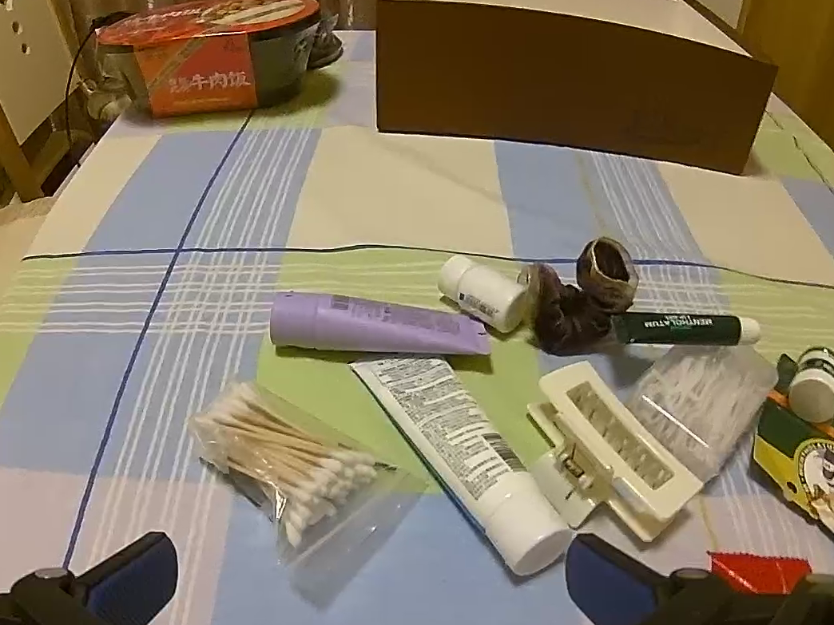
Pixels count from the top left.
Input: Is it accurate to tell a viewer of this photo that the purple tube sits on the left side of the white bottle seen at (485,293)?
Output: yes
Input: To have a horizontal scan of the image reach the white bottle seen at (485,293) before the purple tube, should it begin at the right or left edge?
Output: right
